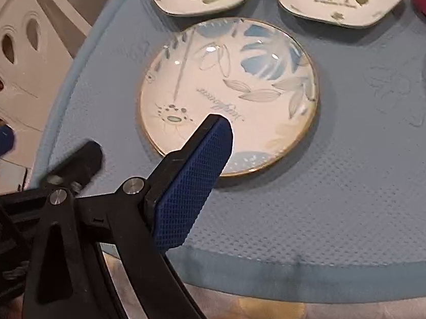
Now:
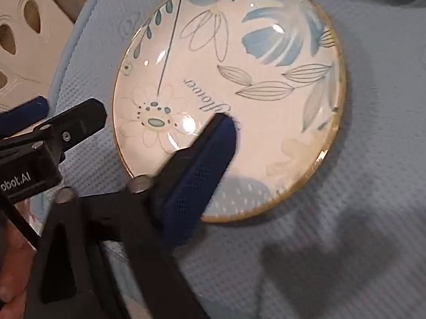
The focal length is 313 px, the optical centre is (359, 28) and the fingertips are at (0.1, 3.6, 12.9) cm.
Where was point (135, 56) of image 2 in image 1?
[156, 70]
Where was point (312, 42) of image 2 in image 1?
[293, 63]
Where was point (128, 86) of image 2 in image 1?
[150, 92]
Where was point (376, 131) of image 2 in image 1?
[337, 119]
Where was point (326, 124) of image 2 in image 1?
[307, 110]
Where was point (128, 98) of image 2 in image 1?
[151, 100]
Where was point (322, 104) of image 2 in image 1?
[302, 101]
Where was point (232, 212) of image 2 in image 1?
[246, 169]
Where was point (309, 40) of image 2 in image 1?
[290, 62]
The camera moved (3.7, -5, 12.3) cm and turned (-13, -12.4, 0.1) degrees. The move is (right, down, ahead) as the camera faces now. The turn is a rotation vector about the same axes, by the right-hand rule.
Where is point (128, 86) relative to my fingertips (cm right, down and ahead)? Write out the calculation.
Match in image 1: (150, 92)
Lens distortion: too large to triangulate
Depth by eye ≈ 21.4 cm
Right of the camera ≈ -20.1 cm
Down from the camera ≈ 5.0 cm
From the fingertips = (right, down, depth) - fingertips = (-20.1, 5.0, 21.4) - (0.1, 3.6, 12.9) = (-20.2, 1.4, 8.5) cm
If I closed now, would that point be between the fingertips? no
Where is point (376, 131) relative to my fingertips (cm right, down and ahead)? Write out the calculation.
Match in image 1: (337, 119)
Lens distortion: small
Corrected for the turn = (337, 119) rotated by (13, 12.4, -0.1) degrees = (405, 46)
Disparity in y = 46 - 131 = -85 px
Pixels from centre = 46 - 28 = 18 px
Depth = (focal length * move down - pixels from centre * move ahead) / disparity = (313 * (-5) - 18 * 12.3) / (-85) = (-1565 - 221.4) / (-85) = -1786.4 / (-85) = 21.0 cm
Right of the camera ≈ 1.1 cm
Down from the camera ≈ 7.2 cm
From the fingertips = (right, down, depth) - fingertips = (1.1, 7.2, 21.0) - (0.1, 3.6, 12.9) = (1.0, 3.6, 8.1) cm
If I closed now, would that point be between the fingertips? no
